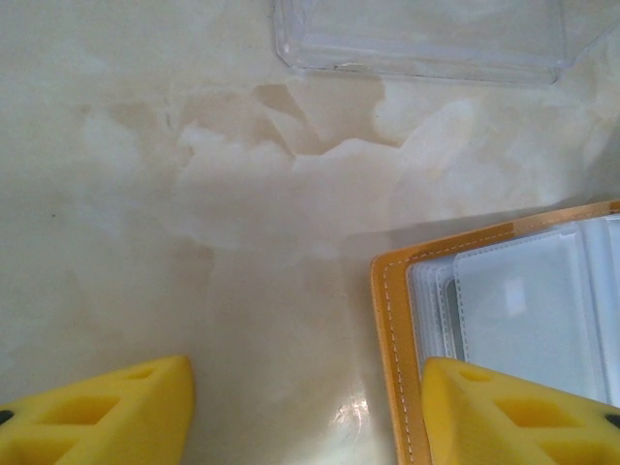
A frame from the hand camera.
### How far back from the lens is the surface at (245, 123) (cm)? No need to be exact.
10 cm or so.

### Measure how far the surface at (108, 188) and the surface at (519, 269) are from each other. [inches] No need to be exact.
Approximately 5 in.

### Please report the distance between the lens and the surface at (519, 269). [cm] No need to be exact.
That's 12 cm.

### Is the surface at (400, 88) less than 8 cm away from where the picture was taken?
No.

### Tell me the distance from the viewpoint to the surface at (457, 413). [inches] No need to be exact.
It's 3 in away.

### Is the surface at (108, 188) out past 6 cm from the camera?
Yes.

